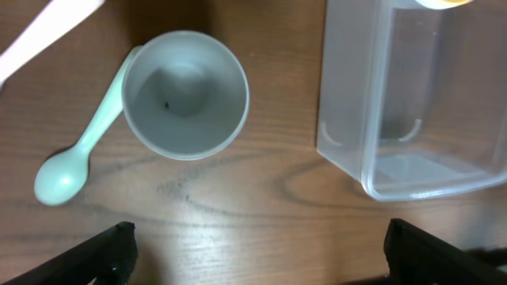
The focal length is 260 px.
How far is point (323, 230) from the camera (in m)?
0.328
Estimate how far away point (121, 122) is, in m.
0.225
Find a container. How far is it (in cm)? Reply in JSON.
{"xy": [413, 115], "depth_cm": 32.9}
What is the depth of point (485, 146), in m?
0.391
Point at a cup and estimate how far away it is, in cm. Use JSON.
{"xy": [185, 94], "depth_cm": 23.2}
